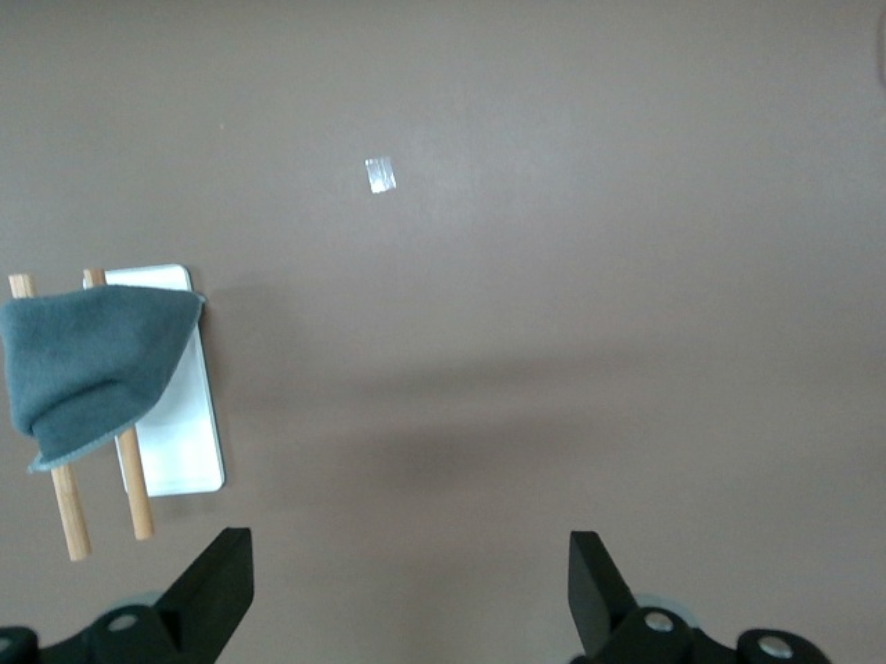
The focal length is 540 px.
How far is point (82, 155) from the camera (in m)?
0.532
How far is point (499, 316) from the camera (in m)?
0.547
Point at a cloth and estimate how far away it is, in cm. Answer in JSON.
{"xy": [93, 353], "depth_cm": 42.8}
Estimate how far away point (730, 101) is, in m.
0.511
